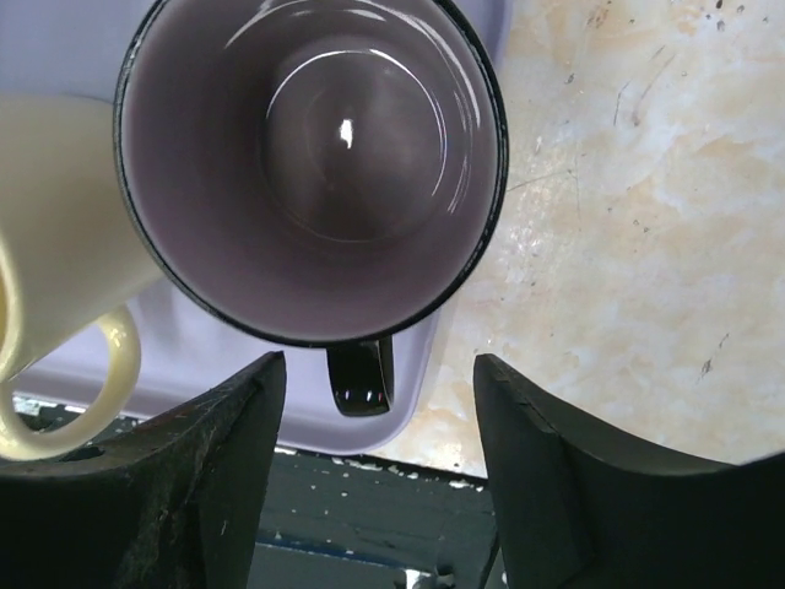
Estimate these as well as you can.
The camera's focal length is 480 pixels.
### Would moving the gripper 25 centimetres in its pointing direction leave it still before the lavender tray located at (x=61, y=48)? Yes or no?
no

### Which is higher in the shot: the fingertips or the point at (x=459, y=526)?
the fingertips

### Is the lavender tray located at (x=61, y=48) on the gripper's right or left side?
left

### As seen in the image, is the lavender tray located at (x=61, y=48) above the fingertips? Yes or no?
yes

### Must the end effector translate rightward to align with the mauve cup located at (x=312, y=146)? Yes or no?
no

